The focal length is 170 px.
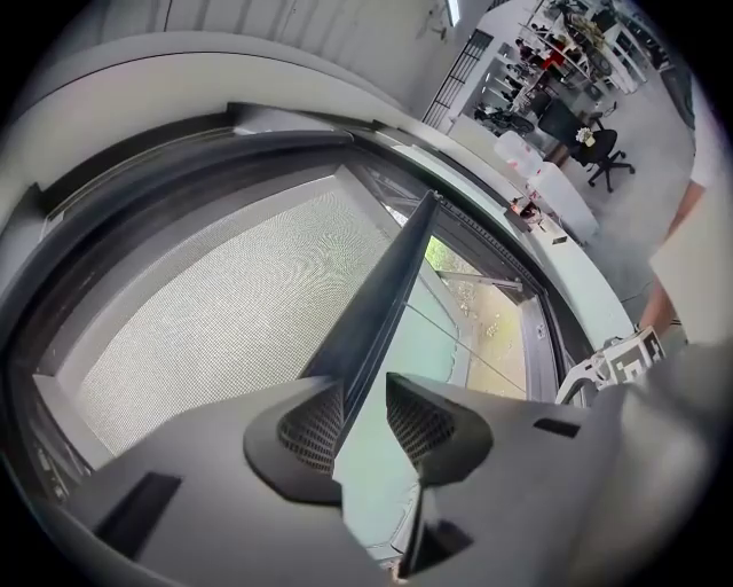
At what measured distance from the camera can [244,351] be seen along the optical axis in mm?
219

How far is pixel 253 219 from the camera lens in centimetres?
28.9

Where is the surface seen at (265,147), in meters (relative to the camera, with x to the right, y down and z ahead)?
(-0.170, -0.246, 0.220)

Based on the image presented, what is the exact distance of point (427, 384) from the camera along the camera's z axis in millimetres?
88

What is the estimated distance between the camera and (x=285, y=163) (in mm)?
277

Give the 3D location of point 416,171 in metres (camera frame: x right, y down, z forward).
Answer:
(0.145, -0.337, 0.420)

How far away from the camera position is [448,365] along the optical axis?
1.673 ft

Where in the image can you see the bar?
(383,298)

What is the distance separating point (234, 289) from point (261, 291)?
1.76 inches

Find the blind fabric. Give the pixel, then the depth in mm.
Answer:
(229, 310), 224 mm

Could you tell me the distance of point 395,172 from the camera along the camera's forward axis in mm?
430

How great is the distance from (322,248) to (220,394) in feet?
1.071

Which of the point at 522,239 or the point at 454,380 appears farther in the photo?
the point at 522,239

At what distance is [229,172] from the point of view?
0.184 metres

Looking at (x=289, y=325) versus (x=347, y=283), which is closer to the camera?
(x=289, y=325)

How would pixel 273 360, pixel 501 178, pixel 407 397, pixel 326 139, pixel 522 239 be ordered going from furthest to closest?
pixel 501 178 → pixel 522 239 → pixel 326 139 → pixel 273 360 → pixel 407 397

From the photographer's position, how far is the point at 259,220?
297 millimetres

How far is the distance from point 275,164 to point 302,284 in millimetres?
235

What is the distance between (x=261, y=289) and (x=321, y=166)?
0.352 m
